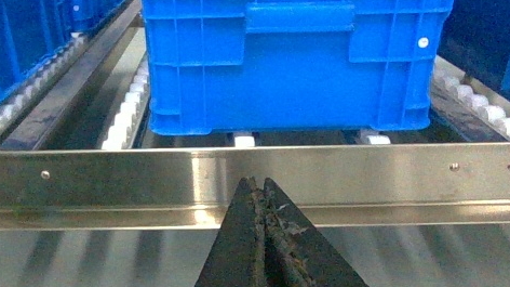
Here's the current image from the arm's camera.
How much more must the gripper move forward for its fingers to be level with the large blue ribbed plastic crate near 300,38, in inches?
Approximately 13.1 inches.
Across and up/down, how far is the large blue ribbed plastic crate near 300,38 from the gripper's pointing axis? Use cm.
Move 8.3 centimetres right and 7.9 centimetres down.
